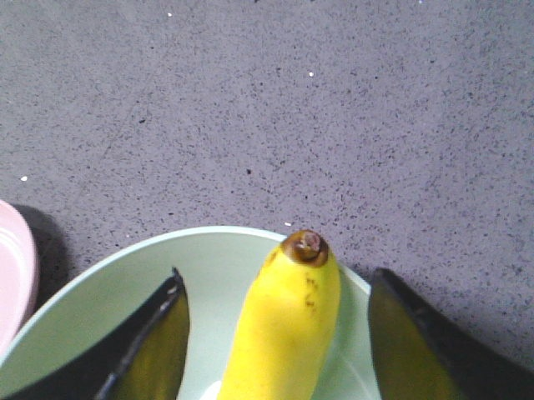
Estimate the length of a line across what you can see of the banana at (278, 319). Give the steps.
Real size ≈ 3.9 cm
Edge pixels: (242, 308), (332, 335)
Size in pixels = √((332 - 242)² + (335 - 308)²) = 94 px
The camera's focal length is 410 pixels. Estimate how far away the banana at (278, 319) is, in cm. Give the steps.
Depth = focal length × real size / size in pixels = 410 × 3.9 / 94 = 17.0 cm
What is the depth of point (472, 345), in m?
0.08
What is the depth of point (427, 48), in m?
0.36
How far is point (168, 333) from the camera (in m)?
0.09
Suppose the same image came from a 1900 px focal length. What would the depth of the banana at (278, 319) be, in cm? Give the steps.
Depth = focal length × real size / size in pixels = 1900 × 3.9 / 94 = 78.8 cm
